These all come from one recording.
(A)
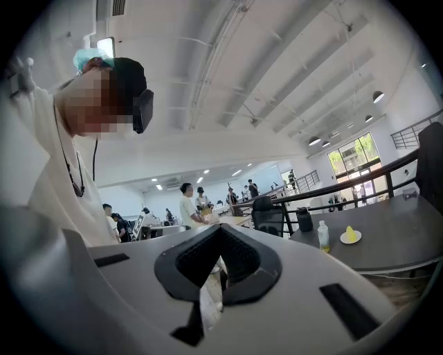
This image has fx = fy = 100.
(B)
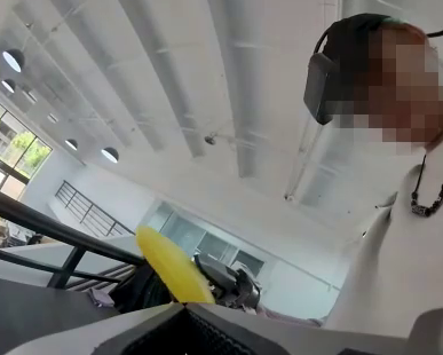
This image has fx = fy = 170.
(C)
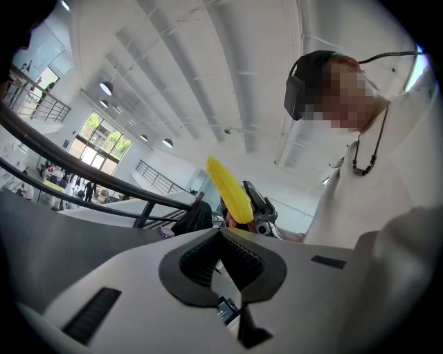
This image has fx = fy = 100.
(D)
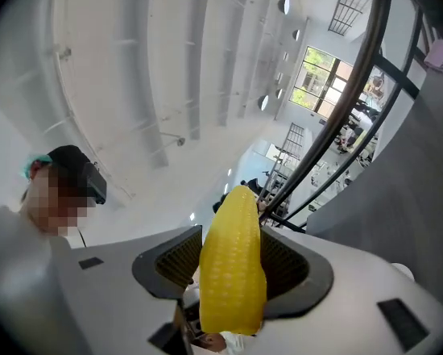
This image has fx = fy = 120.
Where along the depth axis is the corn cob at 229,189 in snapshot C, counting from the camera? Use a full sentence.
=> Relative to the camera, the corn cob at 229,189 in snapshot C sits at a depth of 194 millimetres.
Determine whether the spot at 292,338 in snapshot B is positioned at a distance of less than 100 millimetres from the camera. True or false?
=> true
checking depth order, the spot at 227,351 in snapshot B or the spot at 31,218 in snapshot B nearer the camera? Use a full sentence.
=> In the depth comparison of the spot at 227,351 in snapshot B and the spot at 31,218 in snapshot B, the closer one is the spot at 227,351 in snapshot B.
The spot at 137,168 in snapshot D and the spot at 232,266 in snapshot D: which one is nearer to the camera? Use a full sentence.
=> Of the spot at 137,168 in snapshot D and the spot at 232,266 in snapshot D, the camera is closer to the spot at 232,266 in snapshot D.
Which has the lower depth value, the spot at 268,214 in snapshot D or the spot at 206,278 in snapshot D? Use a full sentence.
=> Of the spot at 206,278 in snapshot D and the spot at 268,214 in snapshot D, the one nearer the lens is the spot at 206,278 in snapshot D.
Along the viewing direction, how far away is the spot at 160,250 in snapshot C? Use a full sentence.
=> The spot at 160,250 in snapshot C sits 60 millimetres from the camera.
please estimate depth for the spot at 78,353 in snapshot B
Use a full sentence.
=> Seen from the camera, the spot at 78,353 in snapshot B lies at a depth of 29 millimetres.
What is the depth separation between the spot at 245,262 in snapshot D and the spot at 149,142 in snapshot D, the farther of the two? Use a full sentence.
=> The depth of the spot at 149,142 in snapshot D exceeds that of the spot at 245,262 in snapshot D by 2280 millimetres.
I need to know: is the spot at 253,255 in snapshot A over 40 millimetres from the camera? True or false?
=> true
